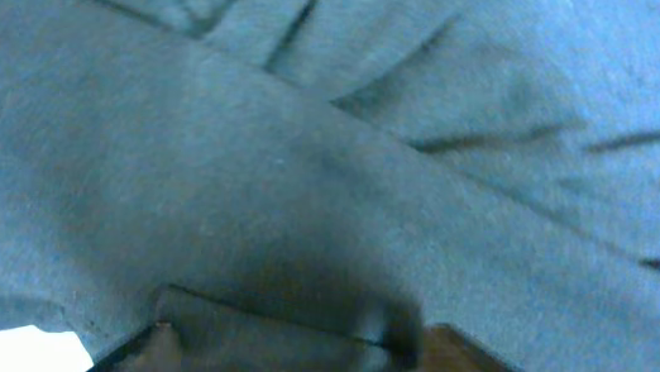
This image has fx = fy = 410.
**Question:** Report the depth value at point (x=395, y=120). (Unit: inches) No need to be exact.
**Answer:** 4

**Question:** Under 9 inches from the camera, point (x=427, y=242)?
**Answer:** yes

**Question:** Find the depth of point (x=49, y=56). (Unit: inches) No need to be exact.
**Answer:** 3

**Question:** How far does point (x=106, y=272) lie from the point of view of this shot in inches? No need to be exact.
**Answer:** 4

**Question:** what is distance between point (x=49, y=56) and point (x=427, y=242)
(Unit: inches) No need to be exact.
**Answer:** 4

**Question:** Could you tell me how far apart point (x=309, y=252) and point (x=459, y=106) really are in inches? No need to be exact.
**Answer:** 2

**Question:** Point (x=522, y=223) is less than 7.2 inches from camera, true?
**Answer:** yes

